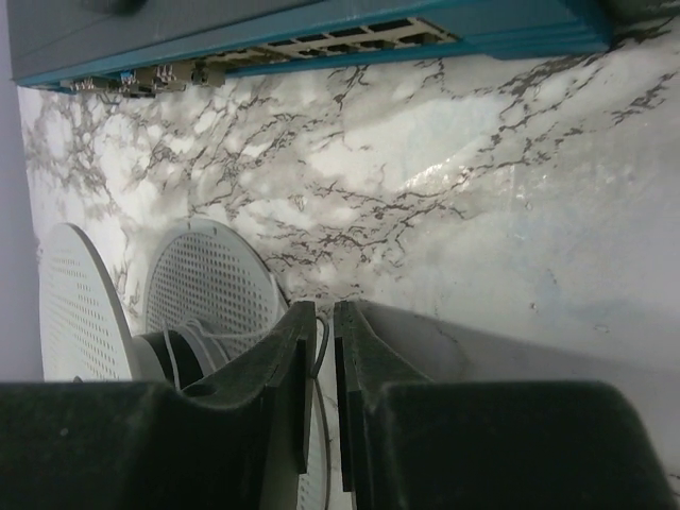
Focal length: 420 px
**is there a spool here
Write 1 for yes and 0 for no.**
1

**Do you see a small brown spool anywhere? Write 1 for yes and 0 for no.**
0

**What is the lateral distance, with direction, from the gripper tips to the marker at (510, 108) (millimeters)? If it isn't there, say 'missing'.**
missing

